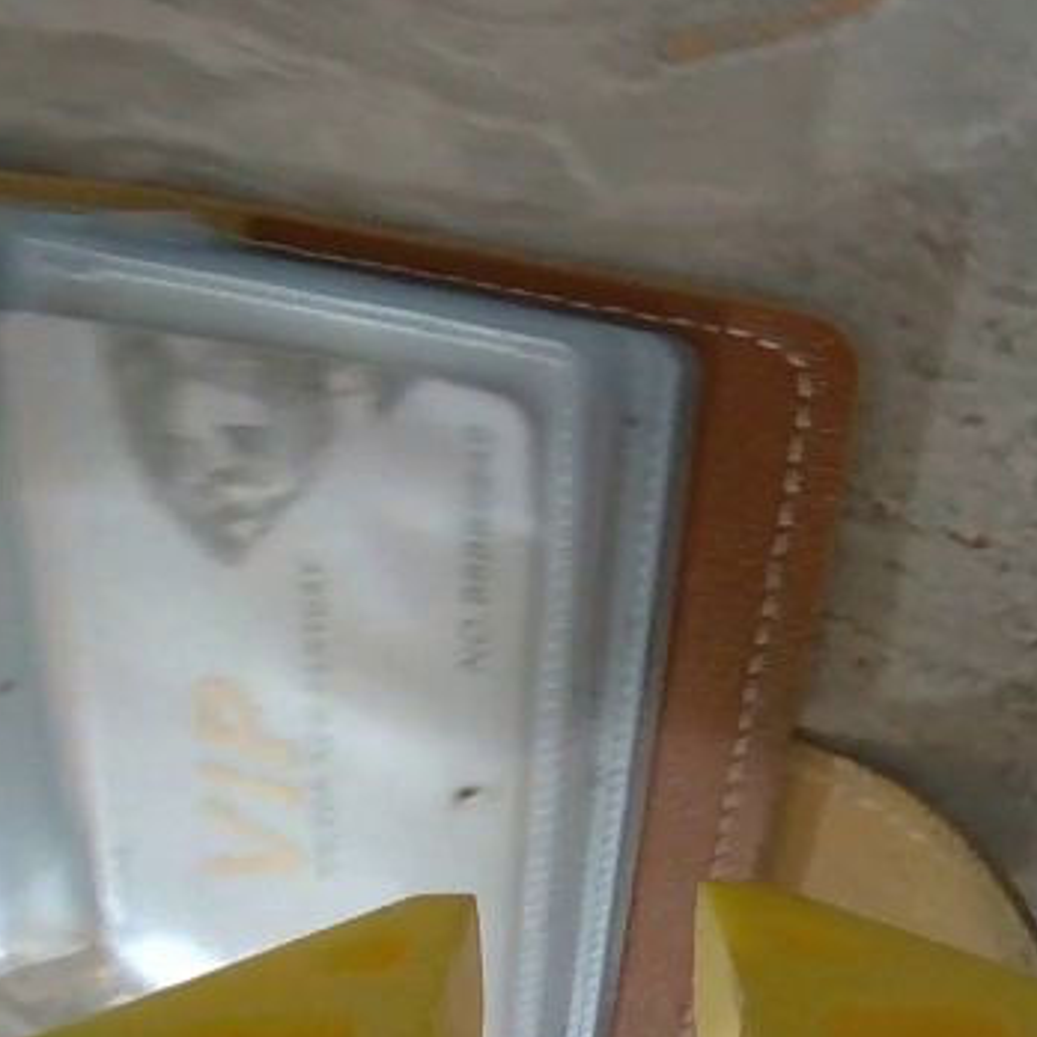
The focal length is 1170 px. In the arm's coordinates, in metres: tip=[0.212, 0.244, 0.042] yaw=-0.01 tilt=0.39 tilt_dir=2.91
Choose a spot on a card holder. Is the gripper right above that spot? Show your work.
Card holder: at (776, 531)
Where the gripper would land: (676, 785)
Offset right in the image ~ 0.009 m
Offset up in the image ~ 0.027 m
Image right, in the arm's axes = (cos(yaw), sin(yaw)) = (cos(-0.01), sin(-0.01)) = (1.000, -0.010)
Image up, in the arm's axes = (-sin(yaw), cos(yaw)) = (0.010, 1.000)
Move = offset right * image right + offset up * image up = 0.009 * (1.000, -0.010) + 0.027 * (0.010, 1.000) = (0.009, 0.027) m
Target = tip + move = (0.212, 0.244) + (0.009, 0.027) = (0.221, 0.271) m
Distance to move = sqrt(0.009**2 + 0.027**2) = 0.028 m
Lined up (within 0.02 m)? 0.028 >= 0.02, so no
